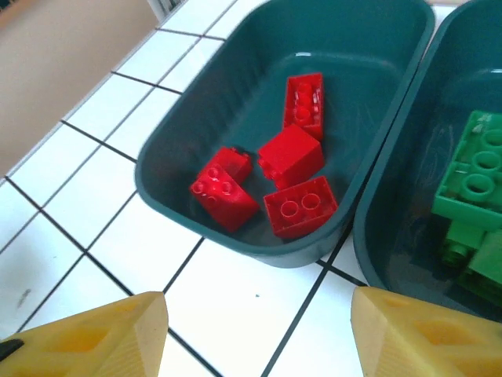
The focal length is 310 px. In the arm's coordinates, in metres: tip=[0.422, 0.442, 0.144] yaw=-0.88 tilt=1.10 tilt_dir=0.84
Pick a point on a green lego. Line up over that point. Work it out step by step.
Green lego: pixel (467, 198)
Spot straight below the gripper: (314, 359)
Offset right in the image ≈ 0.096 m
Offset up in the image ≈ 0.064 m
Image right, in the arm's axes = (cos(yaw), sin(yaw)) = (cos(-0.88), sin(-0.88)) = (0.637, -0.771)
Image up, in the arm's axes = (-sin(yaw), cos(yaw)) = (0.771, 0.637)
Move = offset right · image right + offset up · image up = 0.096 · (0.637, -0.771) + 0.064 · (0.771, 0.637) = (0.110, -0.033) m
Goal = tip + move = (0.422, 0.442) + (0.110, -0.033) = (0.532, 0.409) m
Length of the move = √(0.110² + (-0.033)²) = 0.115 m
Lined up to begin with (within 0.02 m)? 0.115 ≥ 0.02, so no
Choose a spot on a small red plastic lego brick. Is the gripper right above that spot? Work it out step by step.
Small red plastic lego brick: pixel (299, 208)
Spot straight below the gripper: (314, 359)
Offset right in the image ≈ 0.004 m
Offset up in the image ≈ 0.093 m
Image right, in the arm's axes = (cos(yaw), sin(yaw)) = (cos(-0.88), sin(-0.88)) = (0.637, -0.771)
Image up, in the arm's axes = (-sin(yaw), cos(yaw)) = (0.771, 0.637)
Move = offset right · image right + offset up · image up = 0.004 · (0.637, -0.771) + 0.093 · (0.771, 0.637) = (0.074, 0.056) m
Goal = tip + move = (0.422, 0.442) + (0.074, 0.056) = (0.496, 0.498) m
Length of the move = √(0.074² + 0.056²) = 0.093 m
Lined up (within 0.02 m)? 0.093 ≥ 0.02, so no
